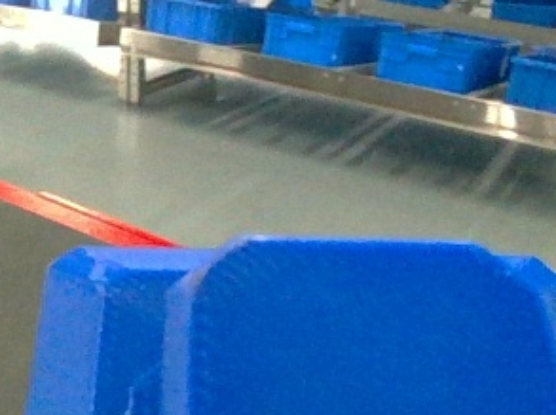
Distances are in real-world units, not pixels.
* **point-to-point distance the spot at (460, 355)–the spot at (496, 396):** 0.4 centimeters.
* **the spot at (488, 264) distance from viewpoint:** 7.2 centimeters.
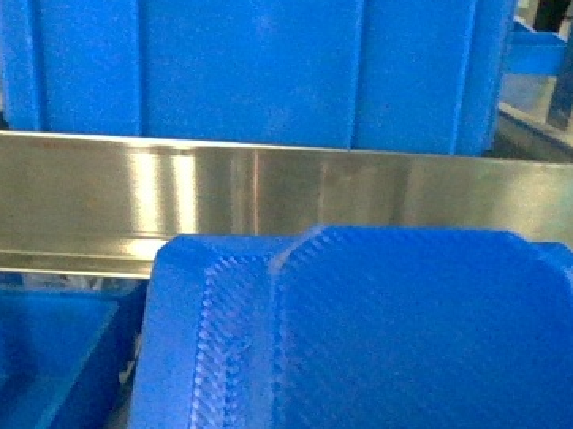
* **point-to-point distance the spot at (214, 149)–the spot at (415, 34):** 14.1 centimeters.
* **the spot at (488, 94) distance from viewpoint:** 41.2 centimeters.
